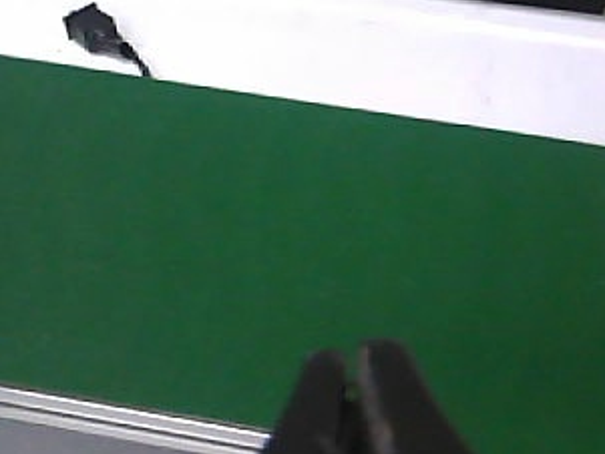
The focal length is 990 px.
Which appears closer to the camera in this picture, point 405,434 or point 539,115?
point 405,434

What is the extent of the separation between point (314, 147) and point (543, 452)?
14.6cm

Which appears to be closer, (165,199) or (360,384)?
(360,384)

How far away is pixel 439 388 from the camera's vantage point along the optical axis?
323 millimetres

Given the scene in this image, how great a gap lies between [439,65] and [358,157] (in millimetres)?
162

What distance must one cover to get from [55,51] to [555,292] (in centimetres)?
31.4

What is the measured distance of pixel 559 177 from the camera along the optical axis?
0.38m

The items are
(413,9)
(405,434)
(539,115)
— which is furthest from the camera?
(413,9)

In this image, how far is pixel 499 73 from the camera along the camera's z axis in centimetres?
52.2

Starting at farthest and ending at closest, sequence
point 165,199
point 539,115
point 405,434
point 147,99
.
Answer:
point 539,115 > point 147,99 > point 165,199 > point 405,434

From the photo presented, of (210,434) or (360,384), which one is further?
(210,434)

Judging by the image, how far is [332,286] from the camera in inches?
13.73

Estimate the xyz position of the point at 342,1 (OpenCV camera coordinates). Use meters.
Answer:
(0.023, -0.130, 0.561)

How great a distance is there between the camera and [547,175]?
0.38 meters

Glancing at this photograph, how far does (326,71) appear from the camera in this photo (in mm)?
524

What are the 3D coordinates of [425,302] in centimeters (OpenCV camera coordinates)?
(4.3, 2.6, 34.4)

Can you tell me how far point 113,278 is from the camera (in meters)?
0.35

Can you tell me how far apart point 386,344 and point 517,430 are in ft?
0.71

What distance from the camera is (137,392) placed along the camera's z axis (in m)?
0.32

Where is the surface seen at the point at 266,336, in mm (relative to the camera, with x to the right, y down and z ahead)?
(-12, 36, 336)

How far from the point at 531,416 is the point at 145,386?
123 mm

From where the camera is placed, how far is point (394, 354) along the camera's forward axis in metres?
0.11

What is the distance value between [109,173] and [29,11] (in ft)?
0.71
